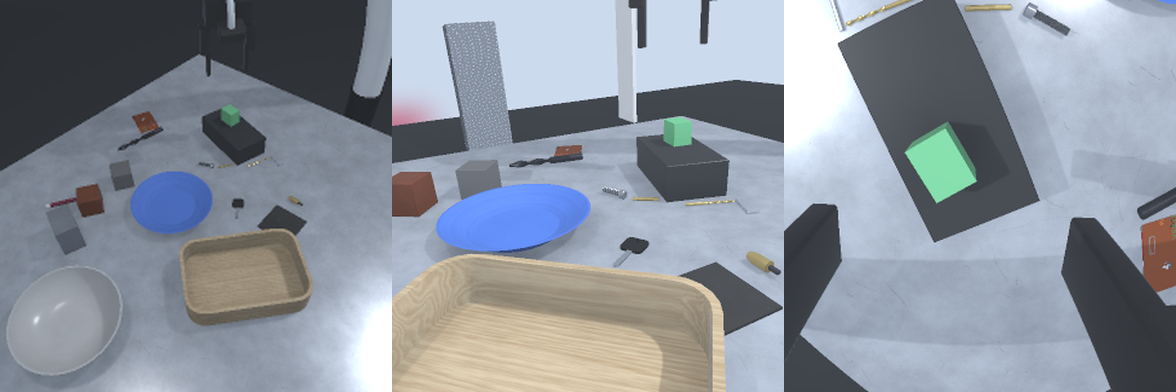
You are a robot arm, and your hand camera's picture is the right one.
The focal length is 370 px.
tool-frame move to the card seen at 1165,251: 8.3 inches to the right / 4.1 inches down / 7.5 inches forward.
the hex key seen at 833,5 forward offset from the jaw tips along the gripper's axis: 7.5 inches.
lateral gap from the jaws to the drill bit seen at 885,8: 2.3 inches to the left.
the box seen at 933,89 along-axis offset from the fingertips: 5.6 inches.
